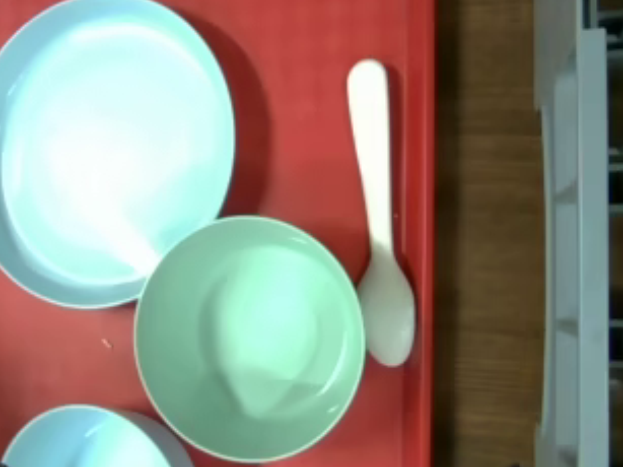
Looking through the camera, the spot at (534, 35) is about 339 millimeters away.
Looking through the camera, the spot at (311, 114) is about 370 millimeters away.
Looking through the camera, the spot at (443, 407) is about 341 millimeters away.
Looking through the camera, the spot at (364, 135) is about 355 millimeters away.
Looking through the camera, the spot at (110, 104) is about 400 millimeters away.
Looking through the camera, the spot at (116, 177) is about 396 millimeters away.
